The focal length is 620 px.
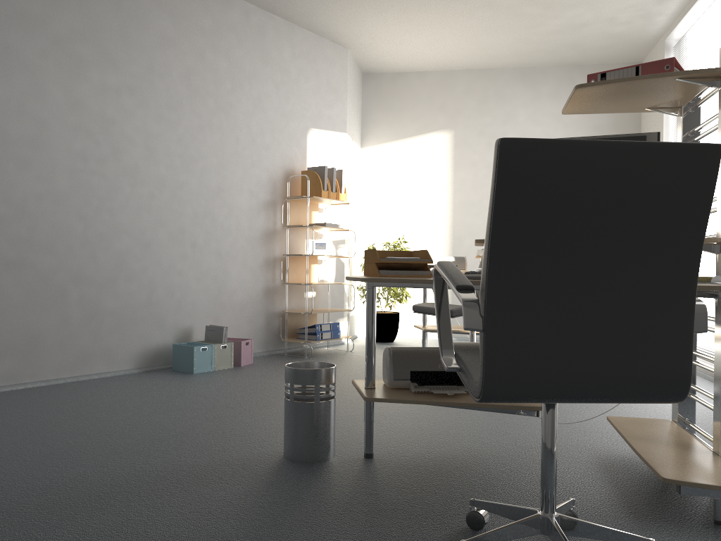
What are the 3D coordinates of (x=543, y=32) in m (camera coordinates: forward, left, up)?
(5.80, -1.70, 2.21)

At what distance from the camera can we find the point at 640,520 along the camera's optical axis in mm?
1923

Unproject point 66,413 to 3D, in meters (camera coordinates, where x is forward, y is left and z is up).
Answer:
(3.19, 1.50, -0.73)

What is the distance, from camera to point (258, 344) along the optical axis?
17.7ft

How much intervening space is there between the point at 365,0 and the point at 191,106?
1697 mm

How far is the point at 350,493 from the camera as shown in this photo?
212 cm

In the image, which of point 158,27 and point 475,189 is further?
point 475,189

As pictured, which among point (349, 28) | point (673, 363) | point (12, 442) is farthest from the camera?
point (349, 28)

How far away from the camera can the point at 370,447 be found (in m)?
2.51

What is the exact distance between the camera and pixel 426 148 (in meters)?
6.99

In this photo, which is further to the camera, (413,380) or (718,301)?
(413,380)

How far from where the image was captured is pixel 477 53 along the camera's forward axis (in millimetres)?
6390

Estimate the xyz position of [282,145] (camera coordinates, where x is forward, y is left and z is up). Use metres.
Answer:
(5.60, 0.70, 1.12)

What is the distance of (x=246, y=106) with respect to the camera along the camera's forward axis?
17.3 ft

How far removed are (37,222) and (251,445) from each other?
2.23 m

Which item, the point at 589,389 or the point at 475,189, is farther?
the point at 475,189

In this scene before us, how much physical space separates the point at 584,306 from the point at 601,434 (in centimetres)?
179

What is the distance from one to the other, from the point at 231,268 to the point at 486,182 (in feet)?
10.3

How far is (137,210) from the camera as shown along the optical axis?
4452 mm

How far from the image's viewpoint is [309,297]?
5.92m

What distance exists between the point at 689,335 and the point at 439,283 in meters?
0.65

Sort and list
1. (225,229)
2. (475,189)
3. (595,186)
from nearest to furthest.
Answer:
(595,186) < (225,229) < (475,189)

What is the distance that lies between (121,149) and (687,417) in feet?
12.4
